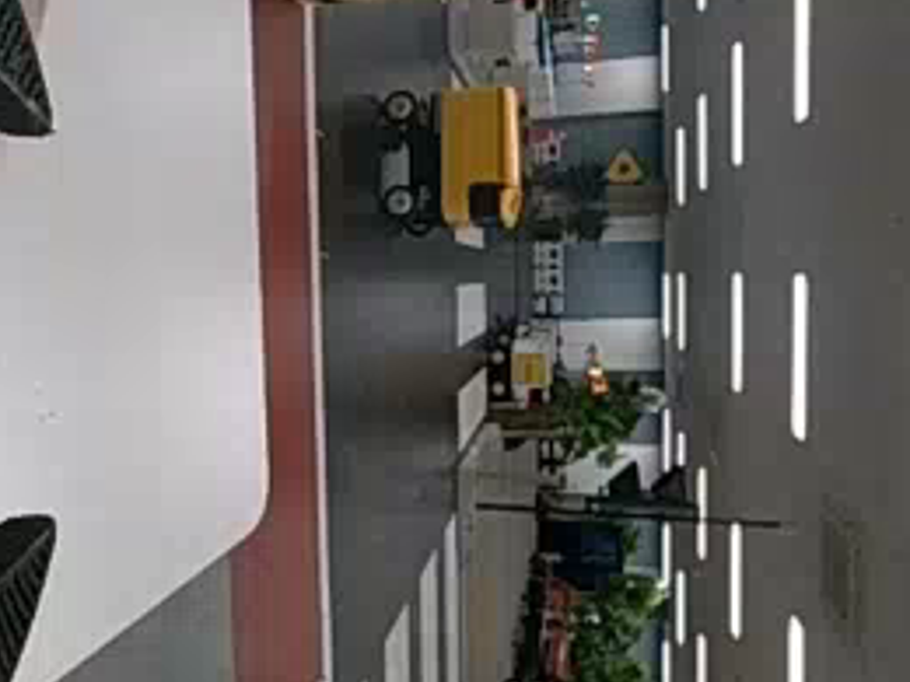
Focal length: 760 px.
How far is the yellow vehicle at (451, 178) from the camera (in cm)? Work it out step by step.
True size ≈ 72.6 cm
Edges: (448, 93), (454, 226)
Size in pixels = √((454 - 448)² + (226 - 93)²) = 133 px
Distance = focal length × true size / size in pixels = 760 × 72.6 / 133 = 414.9 cm
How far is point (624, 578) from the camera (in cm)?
1268.1
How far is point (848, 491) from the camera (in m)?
4.860
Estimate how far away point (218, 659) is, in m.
2.394
